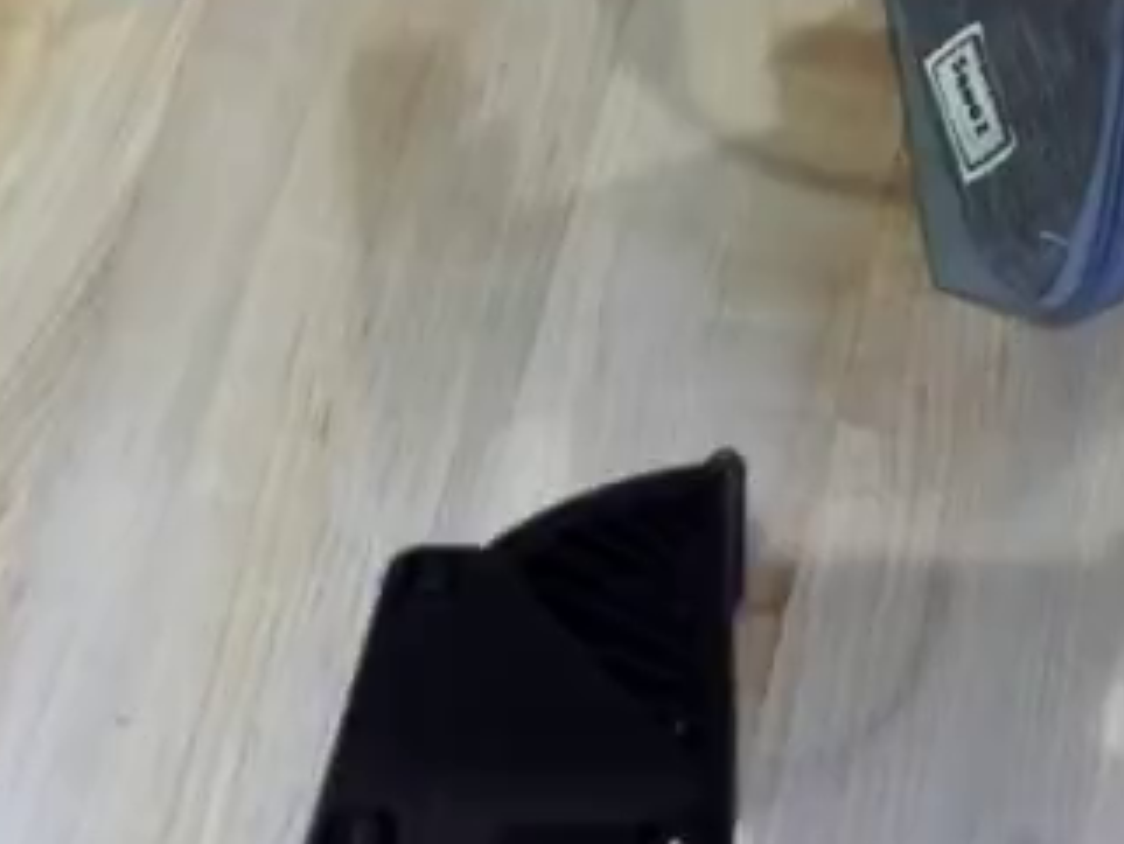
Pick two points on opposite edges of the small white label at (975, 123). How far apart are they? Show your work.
Actual span: about 3.7 cm
Edge pixels: (951, 40), (990, 171)
Apparent span = sqrt((990 - 951)^2 + (171 - 40)^2) = 137 px
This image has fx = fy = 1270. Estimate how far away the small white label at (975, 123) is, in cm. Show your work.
Depth = focal length * actual span / apparent span = 1270 * 3.7 / 137 = 34.3 cm
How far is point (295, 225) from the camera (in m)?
0.39
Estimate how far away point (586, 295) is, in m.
0.38
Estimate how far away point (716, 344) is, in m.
0.37
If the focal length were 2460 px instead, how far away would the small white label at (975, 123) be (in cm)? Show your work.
Depth = focal length * actual span / apparent span = 2460 * 3.7 / 137 = 66.4 cm
